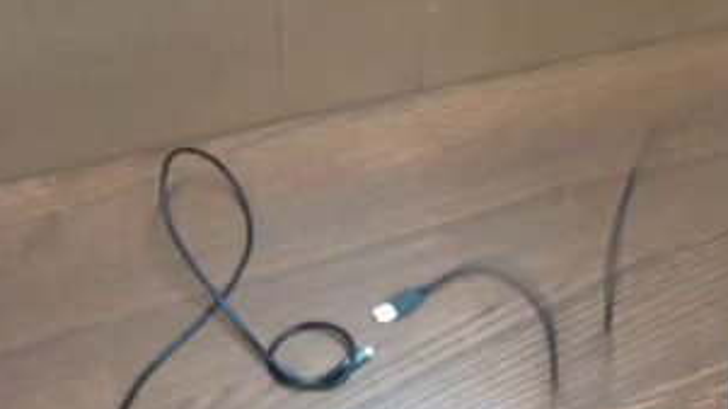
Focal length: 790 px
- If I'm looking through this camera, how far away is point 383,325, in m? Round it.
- Roughly 0.67 m from the viewpoint.
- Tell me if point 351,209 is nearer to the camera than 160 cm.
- Yes
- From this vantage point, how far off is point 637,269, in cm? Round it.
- 72 cm.
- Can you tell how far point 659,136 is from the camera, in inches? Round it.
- That's 32 in.
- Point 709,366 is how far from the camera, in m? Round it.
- Depth: 0.66 m.
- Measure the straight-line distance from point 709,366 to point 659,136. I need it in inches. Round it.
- I'd say 10 in.
